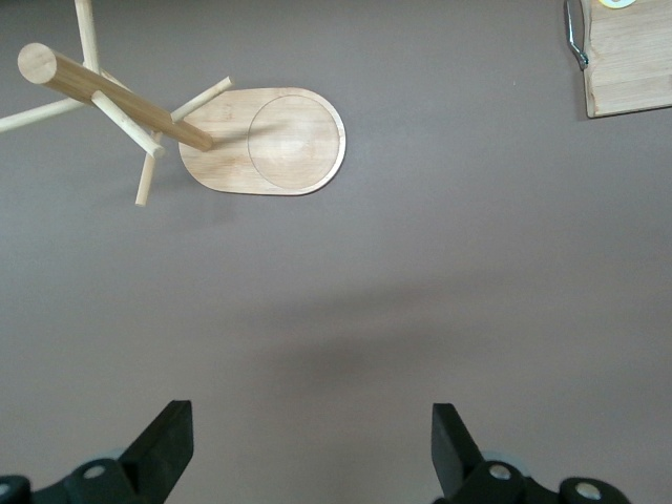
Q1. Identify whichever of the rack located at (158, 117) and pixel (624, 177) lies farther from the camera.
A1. Pixel (624, 177).

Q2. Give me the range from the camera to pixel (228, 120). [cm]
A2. 52.6 cm.

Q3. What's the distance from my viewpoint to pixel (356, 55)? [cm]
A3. 52.1 cm.

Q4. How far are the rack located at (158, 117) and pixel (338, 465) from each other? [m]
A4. 0.507 m.

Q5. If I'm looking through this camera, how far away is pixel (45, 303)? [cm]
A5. 57.1 cm.

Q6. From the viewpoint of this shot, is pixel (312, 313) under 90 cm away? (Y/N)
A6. Y.

